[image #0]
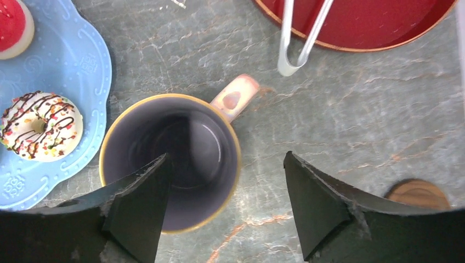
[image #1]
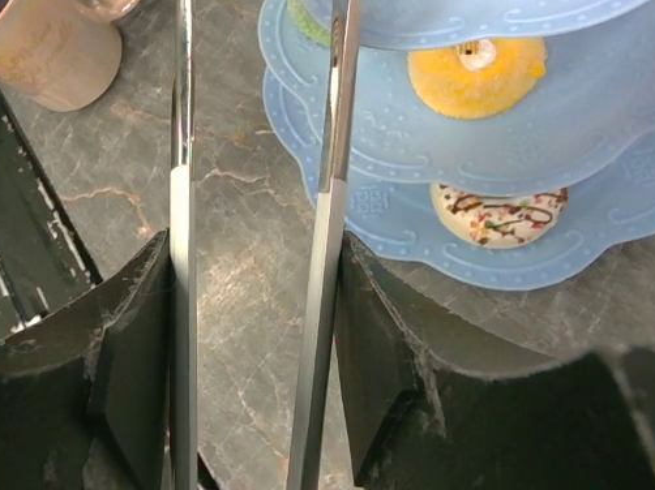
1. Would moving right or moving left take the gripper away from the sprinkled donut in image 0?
Right
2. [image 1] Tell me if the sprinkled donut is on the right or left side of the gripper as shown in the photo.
Right
